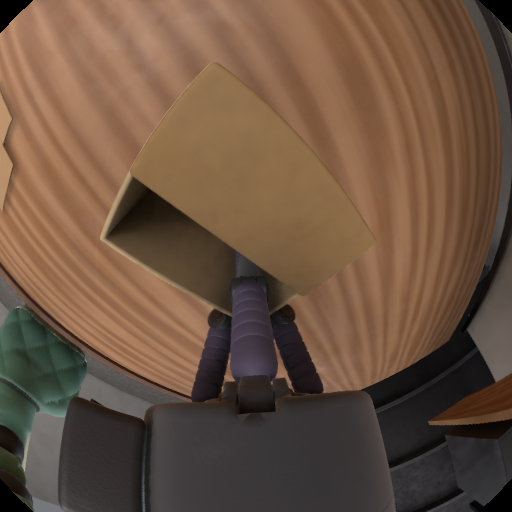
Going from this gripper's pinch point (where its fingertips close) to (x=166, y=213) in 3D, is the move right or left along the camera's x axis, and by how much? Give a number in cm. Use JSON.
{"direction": "left", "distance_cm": 4.2}

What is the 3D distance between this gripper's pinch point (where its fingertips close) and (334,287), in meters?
0.184

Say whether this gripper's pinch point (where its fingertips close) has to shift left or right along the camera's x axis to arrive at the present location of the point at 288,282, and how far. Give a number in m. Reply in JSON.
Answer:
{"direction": "right", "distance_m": 0.017}

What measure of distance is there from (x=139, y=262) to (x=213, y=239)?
55 mm

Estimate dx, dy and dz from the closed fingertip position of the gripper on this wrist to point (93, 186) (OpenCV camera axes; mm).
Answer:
(-168, -79, 28)

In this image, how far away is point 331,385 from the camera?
0.571 m

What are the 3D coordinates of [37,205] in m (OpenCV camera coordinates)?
(-0.295, -0.068, 0.155)

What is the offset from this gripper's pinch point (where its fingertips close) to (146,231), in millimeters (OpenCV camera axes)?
(-43, -15, -52)

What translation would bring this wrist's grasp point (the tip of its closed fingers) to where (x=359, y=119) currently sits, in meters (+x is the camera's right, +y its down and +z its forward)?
(0.103, -0.133, 0.013)

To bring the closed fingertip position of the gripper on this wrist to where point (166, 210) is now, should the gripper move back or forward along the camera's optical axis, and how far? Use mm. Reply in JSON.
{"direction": "back", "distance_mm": 31}

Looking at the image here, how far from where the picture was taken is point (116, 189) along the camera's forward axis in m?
0.168

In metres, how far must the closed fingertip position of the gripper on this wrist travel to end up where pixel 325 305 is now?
0.207

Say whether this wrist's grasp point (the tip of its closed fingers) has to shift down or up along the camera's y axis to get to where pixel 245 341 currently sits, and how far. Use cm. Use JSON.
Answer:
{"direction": "down", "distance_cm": 1.9}

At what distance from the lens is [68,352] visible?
15.45 inches

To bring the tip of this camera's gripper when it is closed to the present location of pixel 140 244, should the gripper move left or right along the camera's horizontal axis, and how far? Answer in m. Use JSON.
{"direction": "left", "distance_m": 0.042}

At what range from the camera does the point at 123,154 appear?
14.9cm

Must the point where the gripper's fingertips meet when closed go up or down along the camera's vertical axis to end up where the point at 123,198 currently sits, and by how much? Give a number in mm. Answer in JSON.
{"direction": "up", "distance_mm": 23}

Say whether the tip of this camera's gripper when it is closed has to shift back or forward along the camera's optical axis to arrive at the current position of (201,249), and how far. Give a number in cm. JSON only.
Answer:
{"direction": "back", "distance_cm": 2.8}

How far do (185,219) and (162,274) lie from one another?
4.5 cm

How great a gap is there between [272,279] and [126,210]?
0.250 ft
